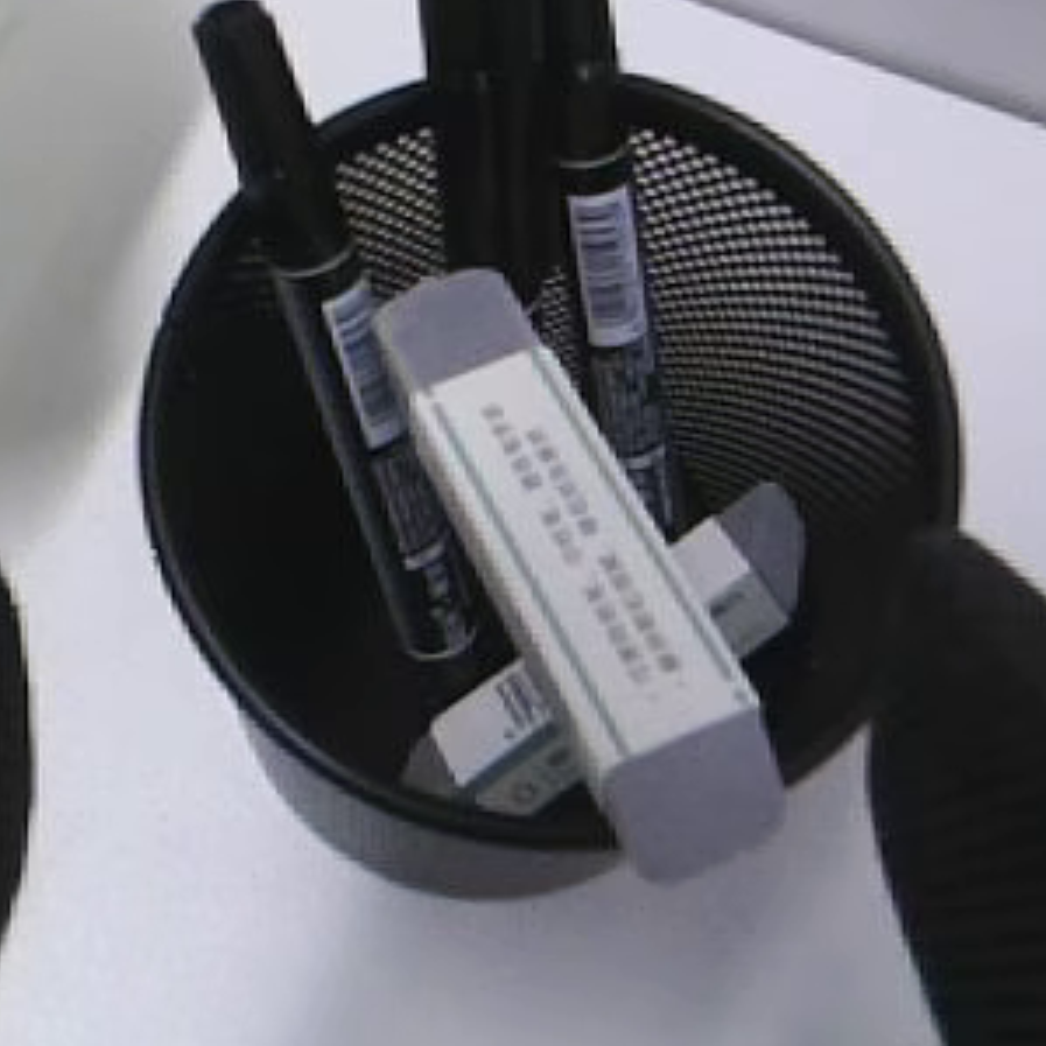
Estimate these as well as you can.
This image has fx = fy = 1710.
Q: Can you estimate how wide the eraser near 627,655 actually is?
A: Approximately 0.017 m.
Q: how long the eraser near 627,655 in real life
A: It measures roughly 0.065 m.
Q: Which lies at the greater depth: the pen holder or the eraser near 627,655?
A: The pen holder is more distant.
